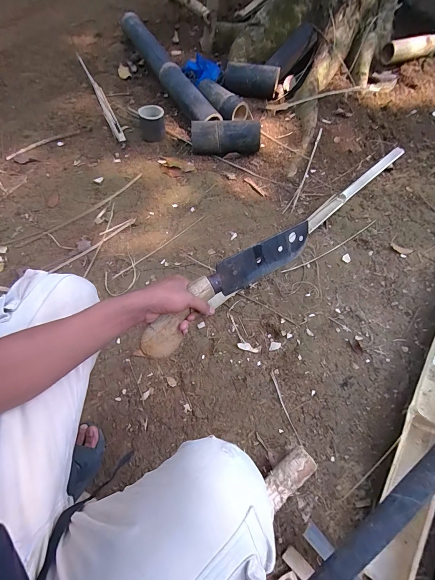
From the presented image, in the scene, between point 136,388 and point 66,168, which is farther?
point 66,168

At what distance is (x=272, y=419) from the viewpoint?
0.679 metres

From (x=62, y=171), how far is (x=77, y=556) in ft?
3.702

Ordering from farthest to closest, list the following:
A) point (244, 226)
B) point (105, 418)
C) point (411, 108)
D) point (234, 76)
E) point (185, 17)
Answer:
point (185, 17) > point (234, 76) > point (411, 108) > point (244, 226) > point (105, 418)

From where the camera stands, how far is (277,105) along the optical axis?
1.184 meters

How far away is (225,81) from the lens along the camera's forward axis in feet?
3.943

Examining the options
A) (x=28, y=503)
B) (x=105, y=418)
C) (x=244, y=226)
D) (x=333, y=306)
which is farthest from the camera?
(x=244, y=226)

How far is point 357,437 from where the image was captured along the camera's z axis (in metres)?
0.659

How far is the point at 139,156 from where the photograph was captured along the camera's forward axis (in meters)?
1.060

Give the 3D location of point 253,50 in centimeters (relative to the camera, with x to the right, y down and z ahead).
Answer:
(16.0, -106.9, 127.4)

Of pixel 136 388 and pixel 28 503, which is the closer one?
pixel 28 503

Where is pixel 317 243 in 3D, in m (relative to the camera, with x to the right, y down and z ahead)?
(0.303, -0.142, 0.868)

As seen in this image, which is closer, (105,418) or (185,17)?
(105,418)

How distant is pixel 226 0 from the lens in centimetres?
158.8

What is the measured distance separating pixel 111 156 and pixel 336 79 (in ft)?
3.172

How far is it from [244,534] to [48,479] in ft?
0.892

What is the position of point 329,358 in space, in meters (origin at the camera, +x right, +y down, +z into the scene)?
(0.286, 0.175, 0.731)

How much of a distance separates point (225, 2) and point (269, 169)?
1.283 metres

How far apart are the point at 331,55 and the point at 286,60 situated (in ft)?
0.596

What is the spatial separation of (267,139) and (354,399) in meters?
0.946

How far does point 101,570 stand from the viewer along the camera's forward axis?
0.286 metres

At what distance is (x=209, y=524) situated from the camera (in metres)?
0.279

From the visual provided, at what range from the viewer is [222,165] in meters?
1.052
